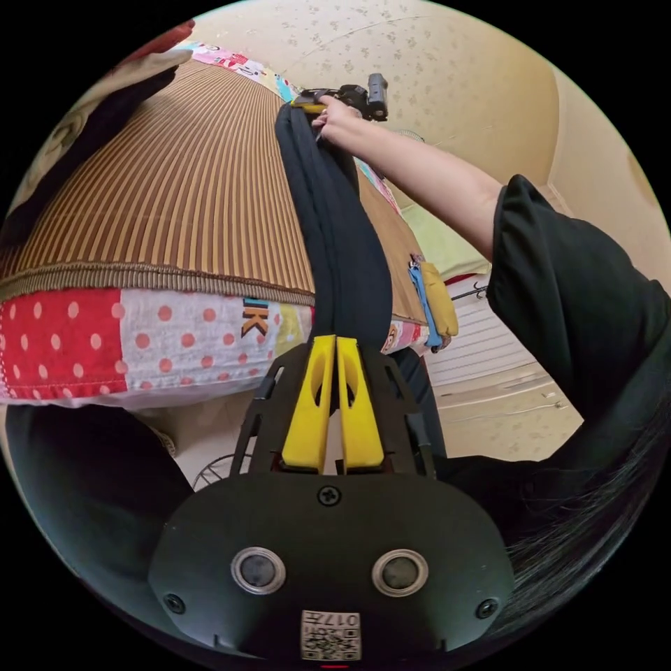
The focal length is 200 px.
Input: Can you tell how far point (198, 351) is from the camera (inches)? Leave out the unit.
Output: 5.6
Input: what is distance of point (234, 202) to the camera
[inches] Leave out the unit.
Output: 6.8
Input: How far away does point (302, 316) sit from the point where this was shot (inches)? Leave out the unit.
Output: 9.1
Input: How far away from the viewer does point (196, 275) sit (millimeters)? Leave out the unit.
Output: 127
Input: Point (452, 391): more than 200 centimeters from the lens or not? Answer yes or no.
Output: yes
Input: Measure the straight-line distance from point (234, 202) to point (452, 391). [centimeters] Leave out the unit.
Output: 284.8
